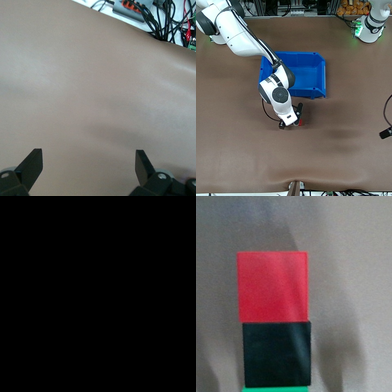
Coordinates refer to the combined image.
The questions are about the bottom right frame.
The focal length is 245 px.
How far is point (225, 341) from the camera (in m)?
0.157
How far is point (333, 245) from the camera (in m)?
0.155
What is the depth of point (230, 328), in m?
0.157
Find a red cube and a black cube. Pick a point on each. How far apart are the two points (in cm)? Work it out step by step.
Red cube: at (273, 286), depth ≈ 12.2 cm
Black cube: at (277, 355), depth ≈ 12.9 cm
Difference across the image ≈ 3.5 cm
Depth difference = 12.9 − 12.2 = 0.7 cm
Straight-line distance = √(difference across the image² + depth difference²) = √(3.5² + 0.7²) = 3.6 cm
